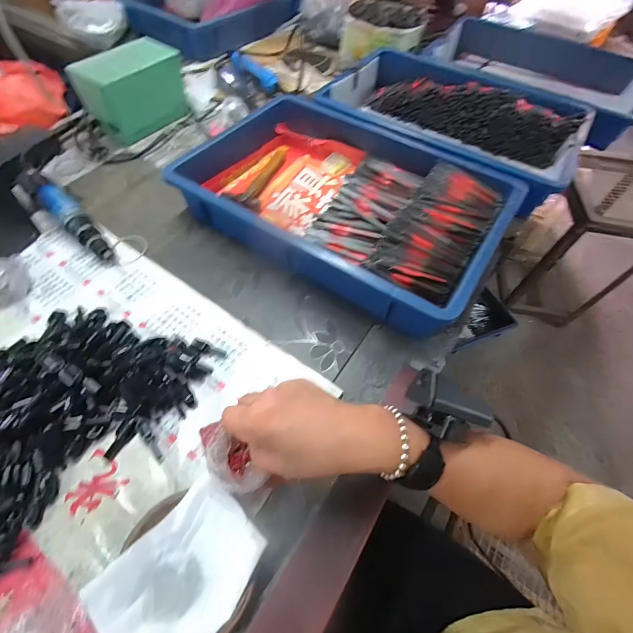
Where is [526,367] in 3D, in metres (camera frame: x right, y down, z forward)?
(0.681, 0.166, 1.099)

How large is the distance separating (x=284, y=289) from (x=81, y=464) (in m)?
0.287

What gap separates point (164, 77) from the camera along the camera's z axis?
1.996 ft

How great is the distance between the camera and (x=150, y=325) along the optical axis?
0.418m

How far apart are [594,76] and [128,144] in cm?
102.2

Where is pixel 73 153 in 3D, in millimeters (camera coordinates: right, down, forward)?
(-421, -283, 587)

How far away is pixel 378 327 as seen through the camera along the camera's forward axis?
42.5 cm

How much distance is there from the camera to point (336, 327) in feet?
1.381

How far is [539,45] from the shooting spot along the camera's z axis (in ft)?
2.667

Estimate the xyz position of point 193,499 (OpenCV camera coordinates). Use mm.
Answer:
(-109, 162, 299)

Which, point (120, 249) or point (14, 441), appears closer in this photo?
point (14, 441)

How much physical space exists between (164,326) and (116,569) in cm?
24.3

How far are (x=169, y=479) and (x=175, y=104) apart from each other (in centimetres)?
65.4

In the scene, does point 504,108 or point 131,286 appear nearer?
point 131,286

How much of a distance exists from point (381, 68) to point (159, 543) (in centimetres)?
89.8

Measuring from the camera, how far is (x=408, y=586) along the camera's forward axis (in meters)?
0.482

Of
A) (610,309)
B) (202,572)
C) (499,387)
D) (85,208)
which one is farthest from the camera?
(610,309)

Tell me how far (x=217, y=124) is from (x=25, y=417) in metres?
0.539

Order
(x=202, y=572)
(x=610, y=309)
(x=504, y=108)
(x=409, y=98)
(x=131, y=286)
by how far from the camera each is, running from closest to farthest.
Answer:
(x=202, y=572)
(x=131, y=286)
(x=504, y=108)
(x=409, y=98)
(x=610, y=309)

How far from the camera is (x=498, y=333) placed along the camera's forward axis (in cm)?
115.3

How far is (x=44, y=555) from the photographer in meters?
0.293

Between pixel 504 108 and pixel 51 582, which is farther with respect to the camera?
pixel 504 108

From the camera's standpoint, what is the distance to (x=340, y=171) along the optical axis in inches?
23.57
